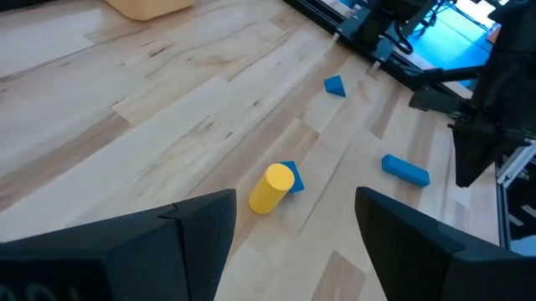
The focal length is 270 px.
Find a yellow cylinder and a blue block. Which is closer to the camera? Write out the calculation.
Yellow cylinder: at (276, 182), depth ≈ 26.0 cm
Blue block: at (400, 168), depth ≈ 40.9 cm
Depths: 26.0 < 40.9
Closer: yellow cylinder
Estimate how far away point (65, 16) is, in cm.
36.1
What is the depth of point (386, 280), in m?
0.083
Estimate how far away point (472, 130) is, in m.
0.309
